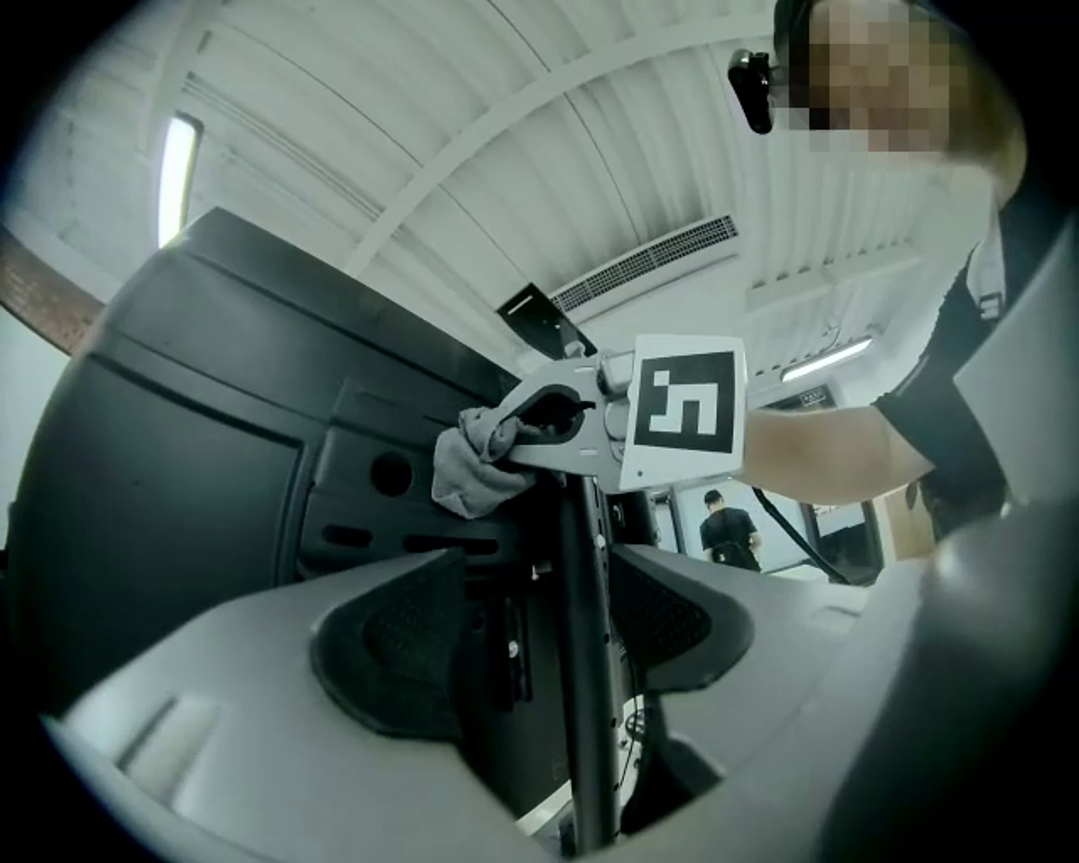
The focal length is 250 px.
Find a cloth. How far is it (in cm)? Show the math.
Pixel: (471, 472)
Edges: (463, 409), (490, 510)
Size in the image = √((490 - 463)² + (510 - 409)²) = 105 px
Physical size ≈ 8.3 cm
Depth = focal length · physical size / size in the image = 250 · 8.3 / 105 = 19.8 cm
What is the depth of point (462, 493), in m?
0.182
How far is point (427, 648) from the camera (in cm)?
8.2
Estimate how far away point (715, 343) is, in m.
0.114
